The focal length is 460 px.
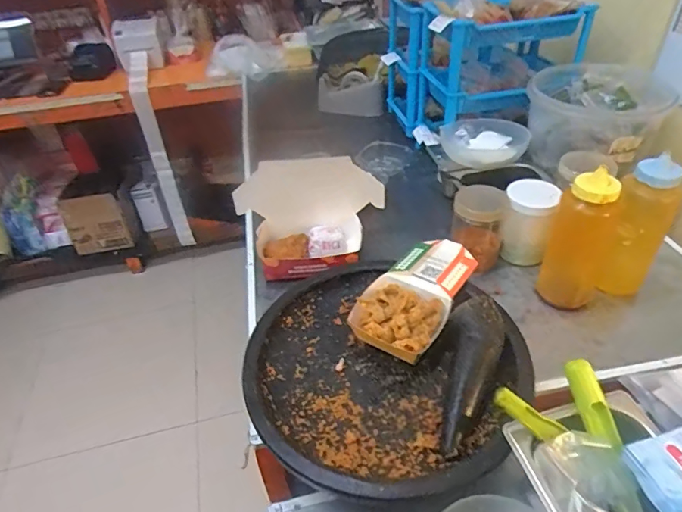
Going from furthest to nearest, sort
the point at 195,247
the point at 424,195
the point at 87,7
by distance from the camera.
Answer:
the point at 195,247, the point at 87,7, the point at 424,195

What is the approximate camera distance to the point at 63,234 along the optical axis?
1.683m

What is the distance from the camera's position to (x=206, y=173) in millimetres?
2130

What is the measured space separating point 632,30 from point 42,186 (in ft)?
5.804

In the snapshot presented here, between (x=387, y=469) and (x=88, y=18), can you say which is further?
(x=88, y=18)

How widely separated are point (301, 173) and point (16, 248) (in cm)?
138.8

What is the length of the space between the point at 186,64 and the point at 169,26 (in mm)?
204

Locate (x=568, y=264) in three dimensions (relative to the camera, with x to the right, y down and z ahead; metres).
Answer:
(0.348, 0.013, 0.711)

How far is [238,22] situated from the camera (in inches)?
74.20

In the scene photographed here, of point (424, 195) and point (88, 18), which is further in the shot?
point (88, 18)

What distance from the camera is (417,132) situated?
1102 mm

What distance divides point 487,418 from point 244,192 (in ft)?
1.789

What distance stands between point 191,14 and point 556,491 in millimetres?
1865

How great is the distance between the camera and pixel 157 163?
167.2 cm

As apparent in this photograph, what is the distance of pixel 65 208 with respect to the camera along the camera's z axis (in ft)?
5.284

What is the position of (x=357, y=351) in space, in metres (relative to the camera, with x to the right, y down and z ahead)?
(0.024, 0.135, 0.660)

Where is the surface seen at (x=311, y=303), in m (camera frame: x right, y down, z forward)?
(-0.045, 0.072, 0.709)

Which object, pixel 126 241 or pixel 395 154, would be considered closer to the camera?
pixel 395 154

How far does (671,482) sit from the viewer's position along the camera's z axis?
0.445 meters

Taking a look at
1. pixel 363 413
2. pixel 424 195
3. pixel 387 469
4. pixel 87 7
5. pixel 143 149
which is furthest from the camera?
pixel 143 149

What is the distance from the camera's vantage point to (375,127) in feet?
4.274

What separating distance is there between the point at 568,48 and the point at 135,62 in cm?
127.0

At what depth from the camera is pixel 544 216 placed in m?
0.773
